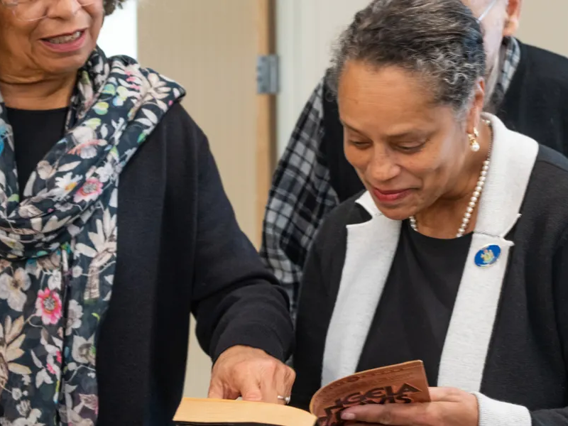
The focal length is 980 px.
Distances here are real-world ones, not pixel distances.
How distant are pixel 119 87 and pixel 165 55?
4.42 feet

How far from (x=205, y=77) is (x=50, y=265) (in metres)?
1.76

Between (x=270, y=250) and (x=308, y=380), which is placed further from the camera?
(x=270, y=250)

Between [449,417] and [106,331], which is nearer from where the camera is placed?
[449,417]

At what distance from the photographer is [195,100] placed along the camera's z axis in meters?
3.32

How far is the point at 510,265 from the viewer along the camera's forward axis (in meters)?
1.45

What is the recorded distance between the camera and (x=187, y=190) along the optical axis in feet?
5.87

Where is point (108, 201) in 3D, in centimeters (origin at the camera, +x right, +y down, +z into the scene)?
(-30, -2, 171)

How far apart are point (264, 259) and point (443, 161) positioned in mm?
837

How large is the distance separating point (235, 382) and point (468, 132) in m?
0.54

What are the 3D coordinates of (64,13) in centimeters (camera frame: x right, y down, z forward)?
(-36, -33, 163)

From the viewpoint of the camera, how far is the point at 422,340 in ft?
4.99

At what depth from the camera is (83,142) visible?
5.49ft

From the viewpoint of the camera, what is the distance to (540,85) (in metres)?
2.03

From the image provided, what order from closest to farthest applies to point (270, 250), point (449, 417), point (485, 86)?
point (449, 417), point (485, 86), point (270, 250)

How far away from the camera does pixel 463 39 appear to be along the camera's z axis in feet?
4.62

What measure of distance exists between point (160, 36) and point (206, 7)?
34 cm

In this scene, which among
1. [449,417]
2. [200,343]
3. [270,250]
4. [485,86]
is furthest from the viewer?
[270,250]

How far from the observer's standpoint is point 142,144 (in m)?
1.76

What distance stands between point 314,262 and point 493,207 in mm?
376

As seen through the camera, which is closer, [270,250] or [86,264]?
[86,264]

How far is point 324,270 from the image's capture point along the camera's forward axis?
170 centimetres

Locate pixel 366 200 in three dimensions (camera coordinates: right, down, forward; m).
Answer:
(0.14, -0.02, 1.67)
